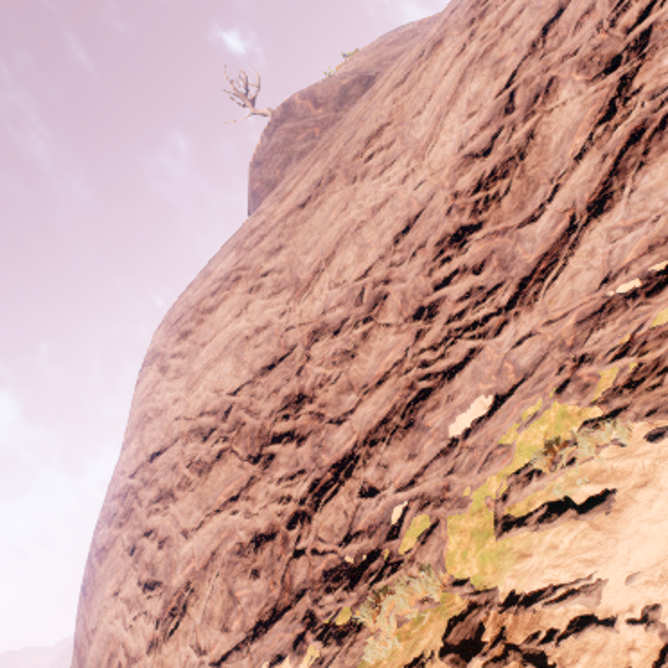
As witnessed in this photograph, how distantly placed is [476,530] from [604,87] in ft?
14.6

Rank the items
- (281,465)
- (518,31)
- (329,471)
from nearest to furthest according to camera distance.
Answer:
(329,471), (281,465), (518,31)

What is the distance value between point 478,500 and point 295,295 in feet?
21.9

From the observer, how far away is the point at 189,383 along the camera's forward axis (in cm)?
1116

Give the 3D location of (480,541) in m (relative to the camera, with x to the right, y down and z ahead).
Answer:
(0.84, 1.20, 3.31)

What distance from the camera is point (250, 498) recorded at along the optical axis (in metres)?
7.21

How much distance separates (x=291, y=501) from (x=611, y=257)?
4096mm

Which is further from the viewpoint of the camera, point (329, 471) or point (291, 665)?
point (329, 471)

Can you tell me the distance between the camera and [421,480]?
182 inches

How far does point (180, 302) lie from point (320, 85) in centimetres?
1622

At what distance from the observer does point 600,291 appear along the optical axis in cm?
406

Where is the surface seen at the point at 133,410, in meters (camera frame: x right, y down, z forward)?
(-4.61, 1.76, 12.98)

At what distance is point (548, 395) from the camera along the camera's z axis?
148 inches

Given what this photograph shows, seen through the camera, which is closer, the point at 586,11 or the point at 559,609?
the point at 559,609

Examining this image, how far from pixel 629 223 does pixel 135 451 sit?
989 cm

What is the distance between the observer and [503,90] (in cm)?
737

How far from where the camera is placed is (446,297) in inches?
247

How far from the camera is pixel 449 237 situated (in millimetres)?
6862

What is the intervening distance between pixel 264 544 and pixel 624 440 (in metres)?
4.52

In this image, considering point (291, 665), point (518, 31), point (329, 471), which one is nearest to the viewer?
point (291, 665)

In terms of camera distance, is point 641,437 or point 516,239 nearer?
point 641,437

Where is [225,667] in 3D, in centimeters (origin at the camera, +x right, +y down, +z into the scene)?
(-109, 333, 562)

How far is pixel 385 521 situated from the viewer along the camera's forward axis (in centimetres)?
468
